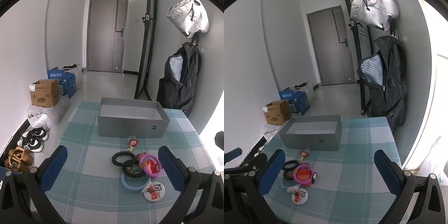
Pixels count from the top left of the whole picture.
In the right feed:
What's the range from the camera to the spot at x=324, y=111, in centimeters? ~144 cm
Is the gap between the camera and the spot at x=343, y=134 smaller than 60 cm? yes
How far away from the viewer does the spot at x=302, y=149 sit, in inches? ~12 in
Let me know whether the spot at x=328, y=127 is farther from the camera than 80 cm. no
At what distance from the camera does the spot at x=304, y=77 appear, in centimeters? ~200 cm
